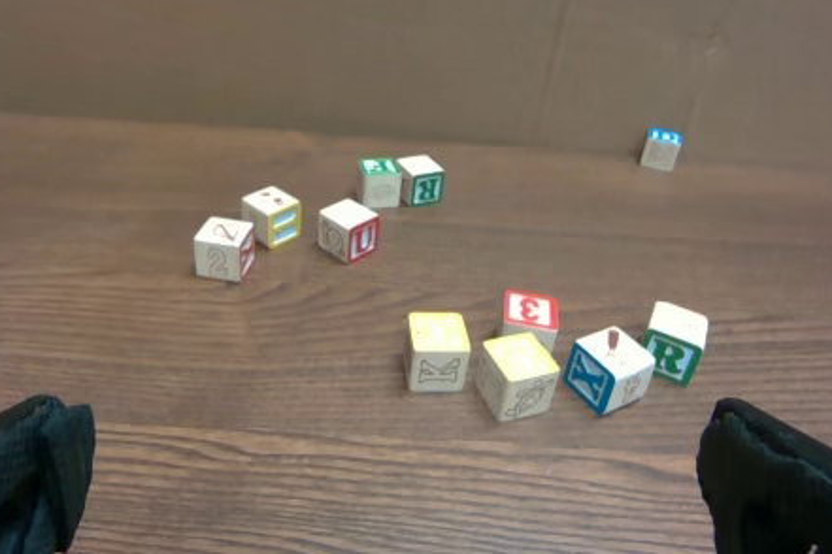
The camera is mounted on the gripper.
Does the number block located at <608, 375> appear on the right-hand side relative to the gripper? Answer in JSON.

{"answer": true}

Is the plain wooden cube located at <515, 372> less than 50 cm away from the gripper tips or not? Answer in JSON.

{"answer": true}

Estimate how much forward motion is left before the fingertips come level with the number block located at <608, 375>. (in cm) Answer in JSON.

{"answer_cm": 17.4}

